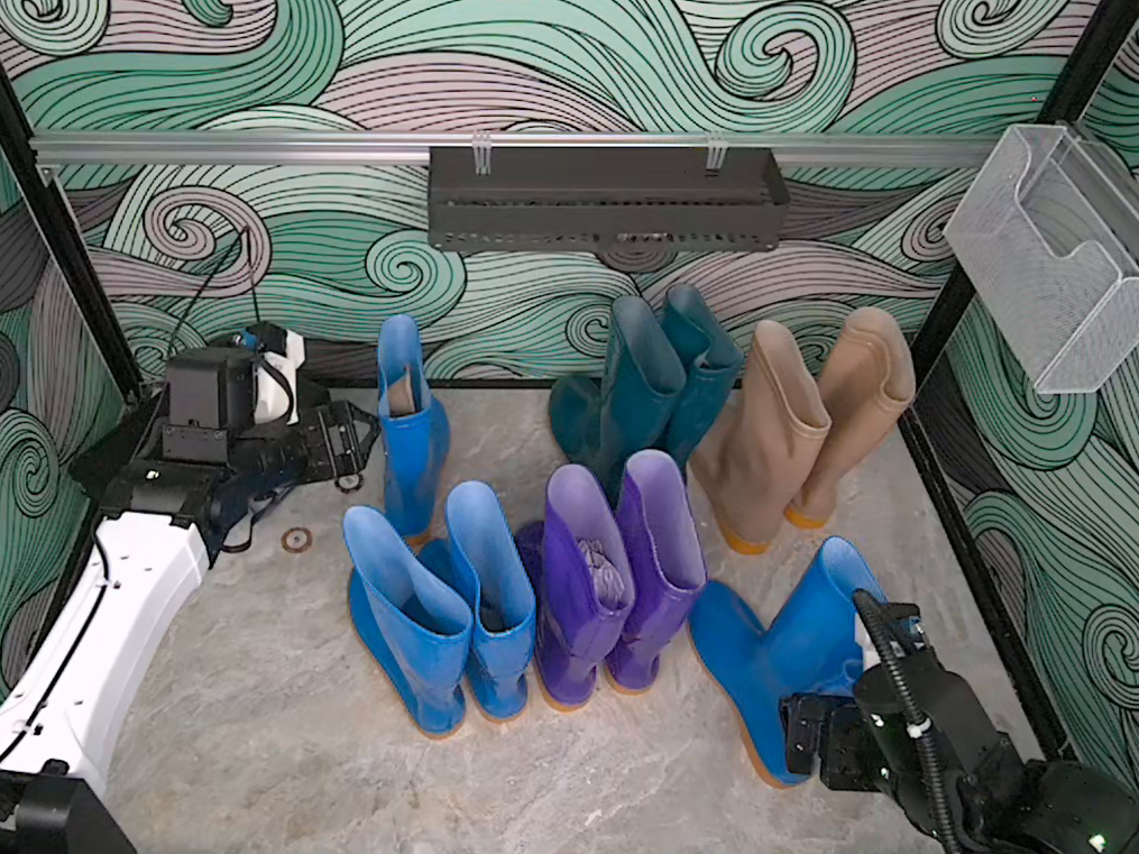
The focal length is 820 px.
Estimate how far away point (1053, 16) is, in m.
0.87
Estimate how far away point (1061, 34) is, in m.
0.88
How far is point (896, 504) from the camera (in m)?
1.10
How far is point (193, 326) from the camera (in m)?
1.20
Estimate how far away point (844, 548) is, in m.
0.72
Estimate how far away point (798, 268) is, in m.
1.12
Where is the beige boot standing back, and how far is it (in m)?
(750, 464), 0.957 m
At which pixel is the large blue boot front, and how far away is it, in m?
(503, 636), 0.678 m
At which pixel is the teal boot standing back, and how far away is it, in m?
(607, 418), 0.987 m
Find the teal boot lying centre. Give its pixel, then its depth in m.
(708, 370), 0.890 m
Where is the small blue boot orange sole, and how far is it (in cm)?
(416, 429), 85.1 cm
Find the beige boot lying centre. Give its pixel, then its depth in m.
(872, 370), 0.918 m
